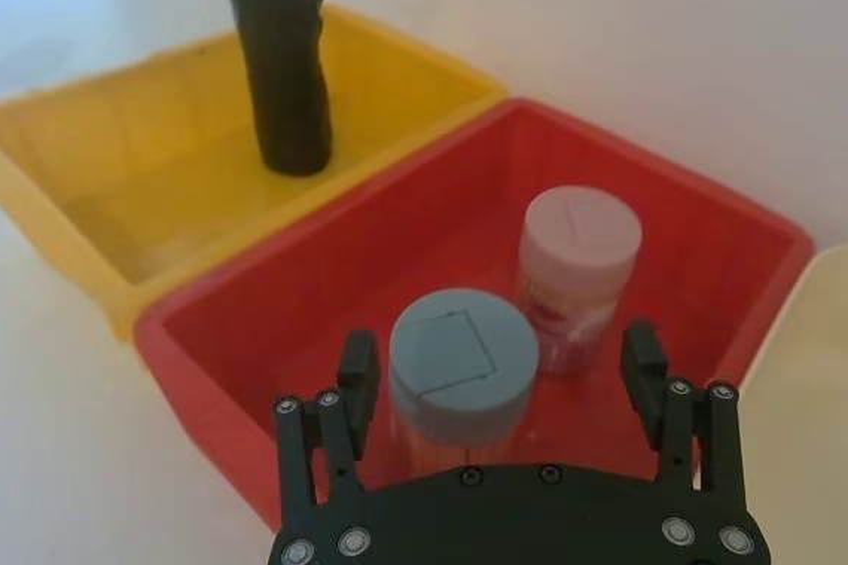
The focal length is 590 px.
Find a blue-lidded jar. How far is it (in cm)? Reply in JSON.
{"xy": [460, 367], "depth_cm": 18.8}
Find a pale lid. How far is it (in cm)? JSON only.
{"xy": [579, 244], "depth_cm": 23.9}
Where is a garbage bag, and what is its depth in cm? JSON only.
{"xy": [286, 33], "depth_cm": 31.4}
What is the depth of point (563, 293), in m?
0.243
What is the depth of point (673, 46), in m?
0.352
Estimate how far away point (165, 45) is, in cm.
50.0
